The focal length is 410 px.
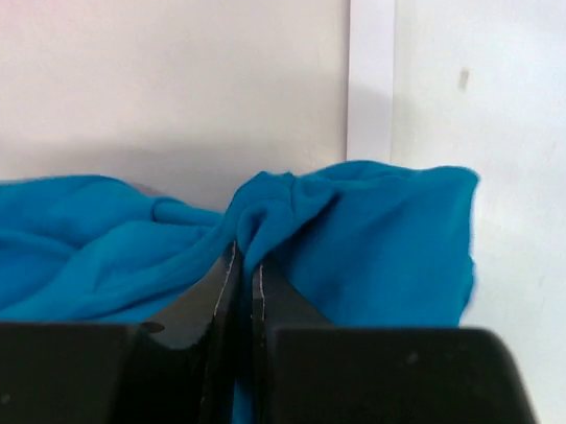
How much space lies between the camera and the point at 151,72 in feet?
1.042

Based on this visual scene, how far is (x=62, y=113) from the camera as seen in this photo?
324 mm

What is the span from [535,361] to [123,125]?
351 mm

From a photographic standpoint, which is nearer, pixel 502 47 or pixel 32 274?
pixel 32 274

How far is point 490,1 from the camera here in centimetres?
29.6

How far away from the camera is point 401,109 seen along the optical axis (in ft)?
0.987

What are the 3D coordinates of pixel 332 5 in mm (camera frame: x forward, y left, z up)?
(305, -37, 155)

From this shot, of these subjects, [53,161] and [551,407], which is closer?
[551,407]

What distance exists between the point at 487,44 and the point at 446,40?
2.9 cm

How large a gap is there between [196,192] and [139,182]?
0.157ft

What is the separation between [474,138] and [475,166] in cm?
2.0

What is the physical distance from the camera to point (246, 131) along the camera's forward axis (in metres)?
0.311

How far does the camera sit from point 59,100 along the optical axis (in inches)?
12.78

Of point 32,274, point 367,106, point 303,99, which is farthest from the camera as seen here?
point 303,99

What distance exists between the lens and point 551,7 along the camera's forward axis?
0.292 meters

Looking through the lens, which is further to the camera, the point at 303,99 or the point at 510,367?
the point at 303,99

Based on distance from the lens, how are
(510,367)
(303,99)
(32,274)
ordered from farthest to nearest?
(303,99), (32,274), (510,367)

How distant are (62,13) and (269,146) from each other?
20.7cm

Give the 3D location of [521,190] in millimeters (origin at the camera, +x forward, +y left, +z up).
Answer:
(294, -169, 15)

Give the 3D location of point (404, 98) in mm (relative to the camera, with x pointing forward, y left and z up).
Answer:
(301, -89, 83)

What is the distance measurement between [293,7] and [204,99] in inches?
3.84

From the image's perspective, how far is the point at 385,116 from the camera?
280 mm

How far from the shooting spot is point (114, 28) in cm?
32.0
